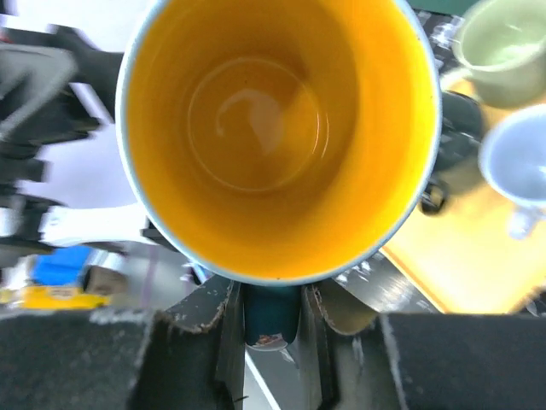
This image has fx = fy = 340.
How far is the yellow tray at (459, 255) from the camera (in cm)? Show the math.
True size ≈ 12.9 cm
Edge pixels: (430, 299), (513, 207)
Apparent size = √((513 - 430)² + (299 - 207)²) = 124 px
Depth = focal length · true size / apparent size = 340 · 12.9 / 124 = 35.4 cm
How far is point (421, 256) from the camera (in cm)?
38.8
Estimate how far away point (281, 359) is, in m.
0.47
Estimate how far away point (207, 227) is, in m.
0.11
